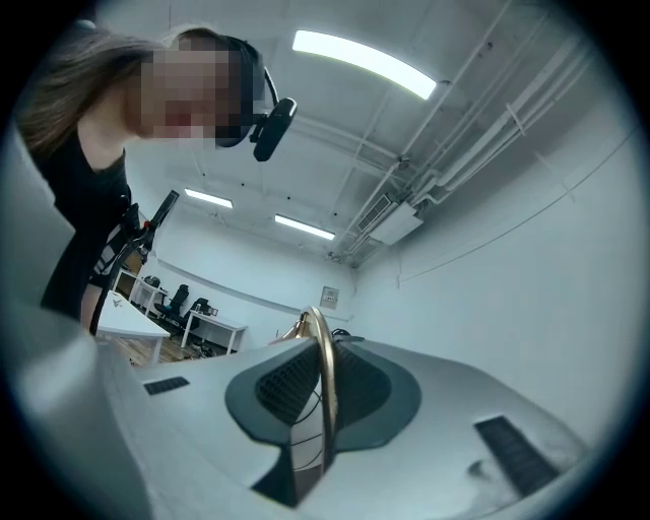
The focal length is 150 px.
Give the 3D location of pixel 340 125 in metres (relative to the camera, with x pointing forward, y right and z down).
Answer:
(1.654, 0.190, -1.770)

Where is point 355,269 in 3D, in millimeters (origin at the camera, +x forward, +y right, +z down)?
(4316, 844, 320)

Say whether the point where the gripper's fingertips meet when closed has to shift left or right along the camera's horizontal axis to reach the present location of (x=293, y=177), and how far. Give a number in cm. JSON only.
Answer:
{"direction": "left", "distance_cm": 58.6}

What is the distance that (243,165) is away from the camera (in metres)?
2.36

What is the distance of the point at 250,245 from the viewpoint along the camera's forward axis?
3688 mm

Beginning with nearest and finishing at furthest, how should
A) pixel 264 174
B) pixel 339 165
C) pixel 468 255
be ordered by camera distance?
pixel 468 255 → pixel 339 165 → pixel 264 174

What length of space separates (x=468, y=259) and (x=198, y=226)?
5.53 metres

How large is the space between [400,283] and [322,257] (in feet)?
7.36

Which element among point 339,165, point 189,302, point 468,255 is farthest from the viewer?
point 189,302

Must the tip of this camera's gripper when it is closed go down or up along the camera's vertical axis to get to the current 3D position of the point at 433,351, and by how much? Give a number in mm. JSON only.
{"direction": "down", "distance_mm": 1076}

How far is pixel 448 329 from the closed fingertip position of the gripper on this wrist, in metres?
2.04

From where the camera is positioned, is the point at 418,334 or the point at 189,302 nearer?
the point at 418,334

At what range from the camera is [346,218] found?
3.18 m

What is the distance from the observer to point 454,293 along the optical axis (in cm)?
145.2

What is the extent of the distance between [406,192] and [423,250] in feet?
2.99

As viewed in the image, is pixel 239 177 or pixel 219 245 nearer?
pixel 239 177

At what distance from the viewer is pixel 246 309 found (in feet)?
10.58

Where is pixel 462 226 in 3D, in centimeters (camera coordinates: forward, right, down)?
(151.7, 169.5, -39.3)

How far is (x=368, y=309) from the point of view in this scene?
313.2 cm

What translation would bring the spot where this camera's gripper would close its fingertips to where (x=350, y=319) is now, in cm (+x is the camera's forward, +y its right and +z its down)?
(360.6, 62.8, 149.8)

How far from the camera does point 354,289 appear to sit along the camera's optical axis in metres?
4.06

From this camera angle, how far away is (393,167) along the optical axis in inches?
58.93

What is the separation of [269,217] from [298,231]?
30.02 inches

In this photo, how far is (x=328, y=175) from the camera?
2360 mm

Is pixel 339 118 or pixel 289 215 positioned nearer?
pixel 339 118

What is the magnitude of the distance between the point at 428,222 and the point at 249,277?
383.5 cm

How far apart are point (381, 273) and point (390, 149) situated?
7.435ft
